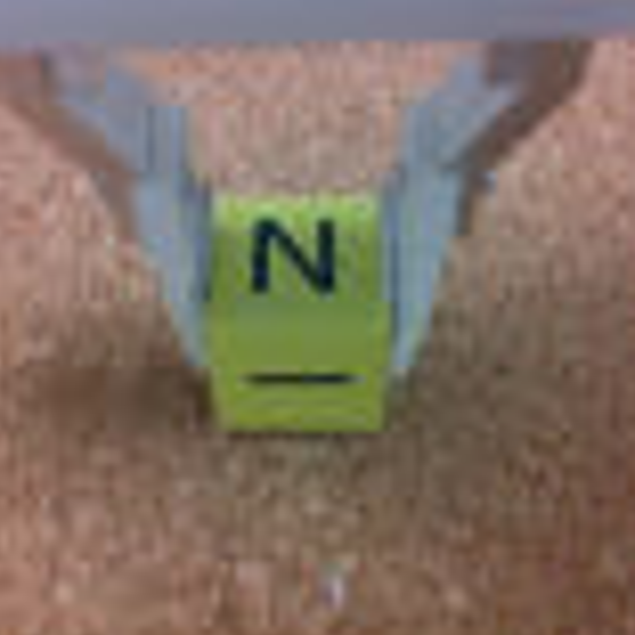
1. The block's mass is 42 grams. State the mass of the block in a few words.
42 grams
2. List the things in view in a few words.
lettered block, gripper fingers, speckled brown surface
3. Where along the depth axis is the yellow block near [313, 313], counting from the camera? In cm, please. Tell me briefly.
Close to 16.6 cm.
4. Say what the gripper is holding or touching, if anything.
The gripper is holding a yellow-green block with black markings between its fingers.
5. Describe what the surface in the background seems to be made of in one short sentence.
The speckled brown surface seems to be made of cork or a similar material.
